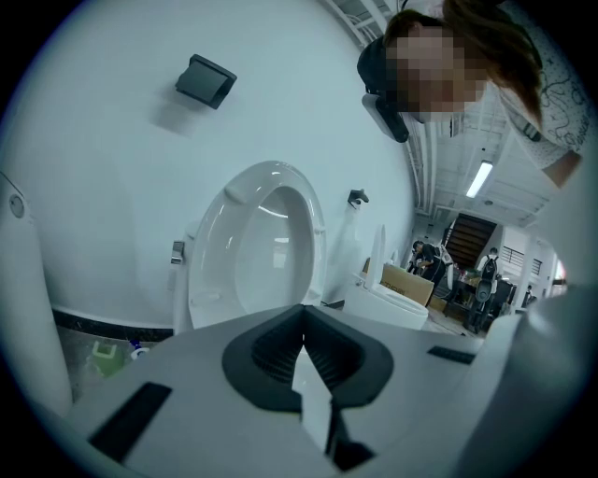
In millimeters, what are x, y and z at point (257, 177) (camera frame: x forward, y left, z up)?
(265, 86, 123)

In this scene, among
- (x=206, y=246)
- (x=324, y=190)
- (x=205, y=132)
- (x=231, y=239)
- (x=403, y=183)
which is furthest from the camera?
(x=403, y=183)

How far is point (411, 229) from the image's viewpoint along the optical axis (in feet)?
12.52

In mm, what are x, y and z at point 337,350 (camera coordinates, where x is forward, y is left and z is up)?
(63, -20, -60)

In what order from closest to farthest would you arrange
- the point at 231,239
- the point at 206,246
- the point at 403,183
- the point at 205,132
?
the point at 206,246
the point at 231,239
the point at 205,132
the point at 403,183

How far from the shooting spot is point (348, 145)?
86.5cm

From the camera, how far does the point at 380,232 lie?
103.2 centimetres

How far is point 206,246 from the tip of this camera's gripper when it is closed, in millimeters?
189

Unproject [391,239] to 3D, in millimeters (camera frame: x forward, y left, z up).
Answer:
(2180, -1554, -12)

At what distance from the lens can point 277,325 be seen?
0.07m

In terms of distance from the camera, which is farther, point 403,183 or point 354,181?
point 403,183

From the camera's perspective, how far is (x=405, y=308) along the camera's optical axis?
31.02 inches

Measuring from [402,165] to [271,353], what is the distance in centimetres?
267.4

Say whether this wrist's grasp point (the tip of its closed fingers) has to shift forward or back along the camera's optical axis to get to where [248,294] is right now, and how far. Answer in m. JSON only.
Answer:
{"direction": "forward", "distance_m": 0.180}

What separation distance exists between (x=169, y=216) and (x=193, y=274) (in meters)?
0.35

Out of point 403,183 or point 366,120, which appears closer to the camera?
point 366,120

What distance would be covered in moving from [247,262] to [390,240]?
246.3cm

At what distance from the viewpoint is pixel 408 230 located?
3.39 metres

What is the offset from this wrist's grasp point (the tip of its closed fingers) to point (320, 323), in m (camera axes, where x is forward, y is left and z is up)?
(-0.032, -0.004, 0.002)

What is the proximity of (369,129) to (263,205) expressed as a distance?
4.318 ft

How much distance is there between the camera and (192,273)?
186mm

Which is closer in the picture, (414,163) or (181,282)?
(181,282)

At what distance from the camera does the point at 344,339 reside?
0.06 metres

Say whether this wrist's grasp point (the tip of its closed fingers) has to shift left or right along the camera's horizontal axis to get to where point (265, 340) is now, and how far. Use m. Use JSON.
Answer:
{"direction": "left", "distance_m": 0.026}

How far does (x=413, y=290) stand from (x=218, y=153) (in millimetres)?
1896

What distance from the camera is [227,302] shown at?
22.4 centimetres

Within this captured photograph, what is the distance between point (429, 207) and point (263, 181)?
4890mm
